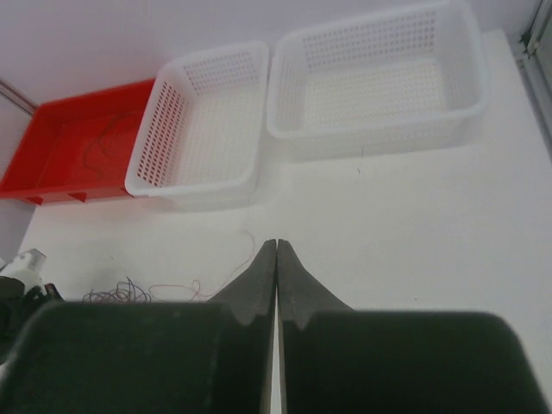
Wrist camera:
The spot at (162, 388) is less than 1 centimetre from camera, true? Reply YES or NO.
NO
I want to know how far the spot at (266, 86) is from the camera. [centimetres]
approximately 67.0 centimetres
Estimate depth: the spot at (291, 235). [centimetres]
approximately 60.4 centimetres
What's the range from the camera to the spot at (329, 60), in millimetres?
approximately 724 millimetres
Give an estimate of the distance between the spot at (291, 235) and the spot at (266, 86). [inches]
approximately 11.9 inches
